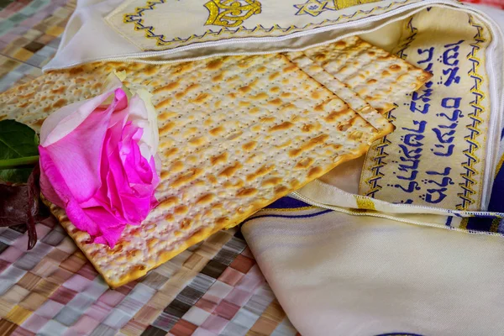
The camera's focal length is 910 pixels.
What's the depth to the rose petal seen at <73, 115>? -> 493 mm or so.
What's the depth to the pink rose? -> 492 mm or so.
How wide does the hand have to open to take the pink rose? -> Something like 64 mm.
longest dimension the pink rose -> 90 mm.
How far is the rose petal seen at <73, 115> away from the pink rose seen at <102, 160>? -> Just about 29 mm.
